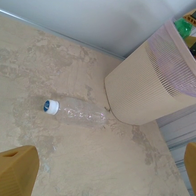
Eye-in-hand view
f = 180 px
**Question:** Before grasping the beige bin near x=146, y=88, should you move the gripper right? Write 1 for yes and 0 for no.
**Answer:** 1

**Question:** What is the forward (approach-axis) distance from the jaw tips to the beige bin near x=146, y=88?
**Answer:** 374mm

